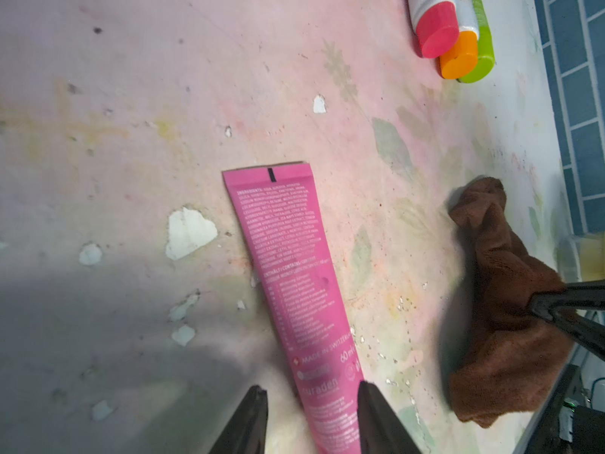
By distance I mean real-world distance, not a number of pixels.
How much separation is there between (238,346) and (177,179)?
69 mm

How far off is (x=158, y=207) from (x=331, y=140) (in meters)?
0.097

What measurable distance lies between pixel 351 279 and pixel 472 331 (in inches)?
5.42

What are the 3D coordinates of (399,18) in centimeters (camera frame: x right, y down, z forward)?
(7.6, -15.2, 20.5)

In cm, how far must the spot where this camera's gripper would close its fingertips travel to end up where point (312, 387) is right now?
1.9

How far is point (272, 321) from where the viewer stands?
4.56 inches

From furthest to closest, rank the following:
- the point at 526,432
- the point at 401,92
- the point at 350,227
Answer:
the point at 526,432, the point at 401,92, the point at 350,227

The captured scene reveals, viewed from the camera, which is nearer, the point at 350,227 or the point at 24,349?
the point at 24,349

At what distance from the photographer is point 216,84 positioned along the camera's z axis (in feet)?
0.389

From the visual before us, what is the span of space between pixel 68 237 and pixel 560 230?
600 mm

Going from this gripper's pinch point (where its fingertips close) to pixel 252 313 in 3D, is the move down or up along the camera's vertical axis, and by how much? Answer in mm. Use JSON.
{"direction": "up", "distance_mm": 19}

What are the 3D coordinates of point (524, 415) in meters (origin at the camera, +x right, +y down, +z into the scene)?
(0.240, 0.190, 0.253)

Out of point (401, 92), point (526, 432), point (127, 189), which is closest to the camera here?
point (127, 189)

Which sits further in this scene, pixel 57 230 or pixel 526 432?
pixel 526 432

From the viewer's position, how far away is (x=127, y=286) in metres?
0.091

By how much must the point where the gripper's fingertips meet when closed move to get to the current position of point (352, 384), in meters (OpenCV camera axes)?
(0.019, 0.013, 0.022)

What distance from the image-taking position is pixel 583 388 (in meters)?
0.335

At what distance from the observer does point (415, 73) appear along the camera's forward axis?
208mm

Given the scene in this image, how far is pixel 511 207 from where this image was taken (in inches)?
11.58

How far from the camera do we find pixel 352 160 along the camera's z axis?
0.158 meters

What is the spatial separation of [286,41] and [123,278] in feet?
0.436

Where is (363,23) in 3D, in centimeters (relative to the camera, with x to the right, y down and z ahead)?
(4.2, -13.0, 18.0)

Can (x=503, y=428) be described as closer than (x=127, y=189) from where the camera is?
No

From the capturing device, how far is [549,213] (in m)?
0.381

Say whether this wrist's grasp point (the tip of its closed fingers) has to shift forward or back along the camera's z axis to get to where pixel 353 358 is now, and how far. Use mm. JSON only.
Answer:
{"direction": "forward", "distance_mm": 27}

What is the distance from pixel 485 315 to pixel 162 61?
25.7cm

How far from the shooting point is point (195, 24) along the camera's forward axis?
11.7 centimetres
